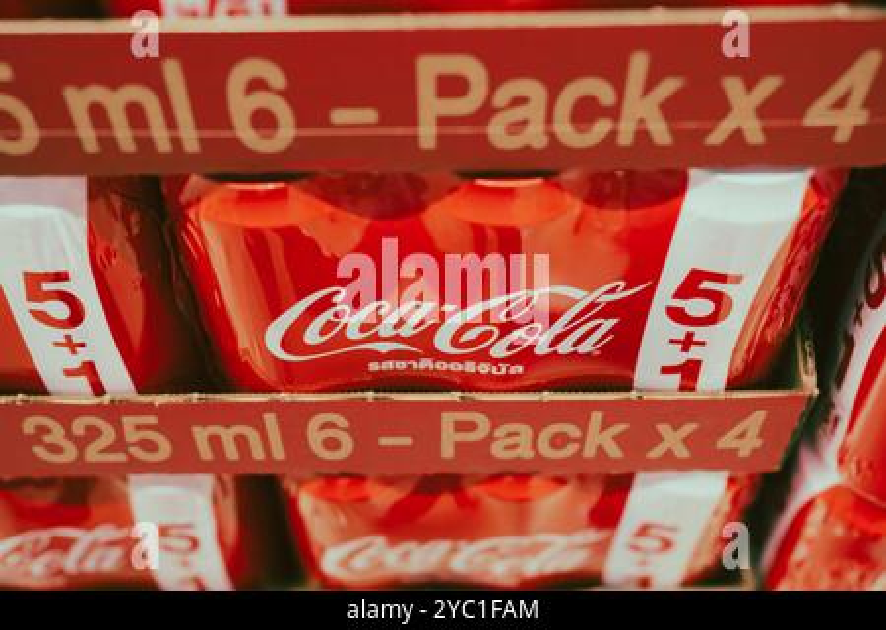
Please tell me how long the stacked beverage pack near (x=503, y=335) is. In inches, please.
It's about 7 in long.
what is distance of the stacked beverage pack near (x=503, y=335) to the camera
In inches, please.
20 in, roughly.
